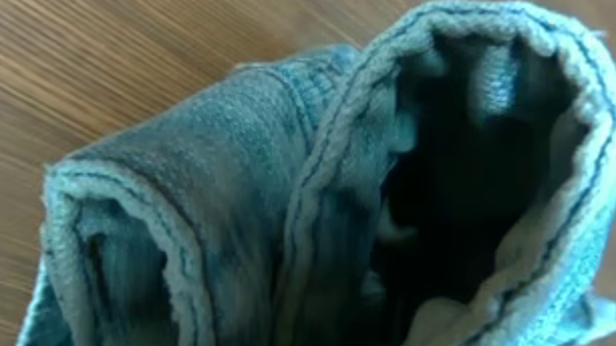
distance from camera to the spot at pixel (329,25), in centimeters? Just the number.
31.8
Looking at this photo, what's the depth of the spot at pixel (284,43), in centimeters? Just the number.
30.8
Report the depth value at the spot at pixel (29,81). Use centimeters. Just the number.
25.1
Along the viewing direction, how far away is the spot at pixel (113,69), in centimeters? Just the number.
26.8
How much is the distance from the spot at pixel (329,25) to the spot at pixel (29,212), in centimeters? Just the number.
16.1
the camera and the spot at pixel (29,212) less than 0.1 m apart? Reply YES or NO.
NO
